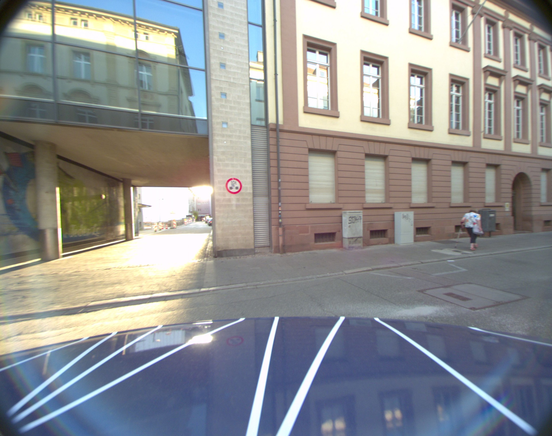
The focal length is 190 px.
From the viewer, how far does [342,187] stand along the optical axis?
791 cm

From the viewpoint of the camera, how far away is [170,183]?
49.2 ft

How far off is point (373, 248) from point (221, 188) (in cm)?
669

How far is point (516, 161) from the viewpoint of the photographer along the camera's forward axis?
37.4 feet

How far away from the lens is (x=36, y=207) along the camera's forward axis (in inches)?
283

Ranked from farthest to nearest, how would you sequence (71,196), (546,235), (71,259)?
(546,235) → (71,196) → (71,259)

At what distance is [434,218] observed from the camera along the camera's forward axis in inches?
372

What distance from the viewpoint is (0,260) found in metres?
5.97

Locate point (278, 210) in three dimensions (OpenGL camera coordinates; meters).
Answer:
(0.05, 0.33, -6.94)

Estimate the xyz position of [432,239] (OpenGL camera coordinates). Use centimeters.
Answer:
(752, -93, -937)

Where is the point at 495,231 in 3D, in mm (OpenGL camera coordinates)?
(11241, -584, -9962)

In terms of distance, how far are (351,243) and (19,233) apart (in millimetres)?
11676

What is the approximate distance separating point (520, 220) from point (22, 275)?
24024 mm

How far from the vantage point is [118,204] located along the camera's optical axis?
13.3 metres

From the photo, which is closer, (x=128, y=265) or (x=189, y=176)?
(x=128, y=265)

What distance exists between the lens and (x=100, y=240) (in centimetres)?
1106

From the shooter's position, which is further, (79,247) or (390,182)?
(79,247)

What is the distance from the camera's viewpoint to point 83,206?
9.73 m

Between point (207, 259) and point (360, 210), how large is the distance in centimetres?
645

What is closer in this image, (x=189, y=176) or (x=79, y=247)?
(x=79, y=247)

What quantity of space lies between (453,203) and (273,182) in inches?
376

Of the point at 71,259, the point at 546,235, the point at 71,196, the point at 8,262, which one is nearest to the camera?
the point at 8,262

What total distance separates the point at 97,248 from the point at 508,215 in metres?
23.4
